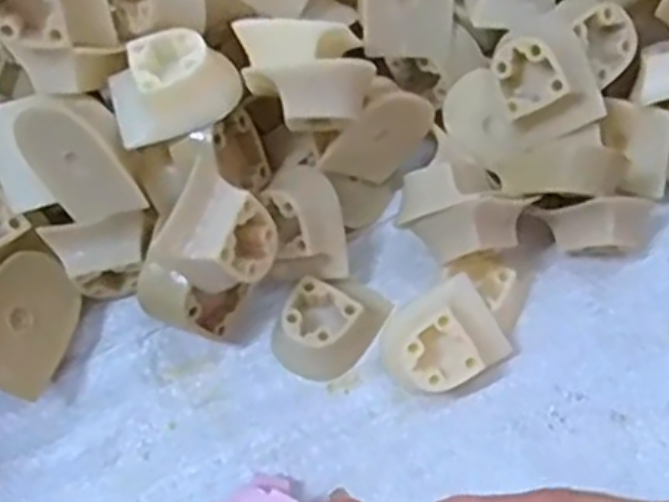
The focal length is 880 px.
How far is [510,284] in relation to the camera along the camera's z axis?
0.38 metres

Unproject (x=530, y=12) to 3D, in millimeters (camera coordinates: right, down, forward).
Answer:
(85, -101, 380)

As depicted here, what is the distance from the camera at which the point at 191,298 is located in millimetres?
356

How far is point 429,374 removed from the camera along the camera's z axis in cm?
35.5

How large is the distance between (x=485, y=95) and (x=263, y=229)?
0.12 meters

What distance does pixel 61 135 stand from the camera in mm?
351

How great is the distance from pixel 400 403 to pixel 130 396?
0.380 feet

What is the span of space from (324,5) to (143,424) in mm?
195

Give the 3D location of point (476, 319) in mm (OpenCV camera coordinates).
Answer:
(59, 29, 362)

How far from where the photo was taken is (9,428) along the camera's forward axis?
15.11 inches

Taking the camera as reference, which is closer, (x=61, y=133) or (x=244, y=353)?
(x=61, y=133)

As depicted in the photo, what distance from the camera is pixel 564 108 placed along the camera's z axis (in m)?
0.36

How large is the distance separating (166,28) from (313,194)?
0.08m

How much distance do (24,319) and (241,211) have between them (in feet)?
0.35

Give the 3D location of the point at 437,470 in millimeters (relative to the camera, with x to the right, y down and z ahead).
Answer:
(43, 91, 356)

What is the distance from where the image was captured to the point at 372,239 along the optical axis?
408 millimetres

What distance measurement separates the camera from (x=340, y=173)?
39.1 cm

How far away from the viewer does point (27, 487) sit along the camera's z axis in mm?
373

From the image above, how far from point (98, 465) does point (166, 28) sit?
17.8 centimetres
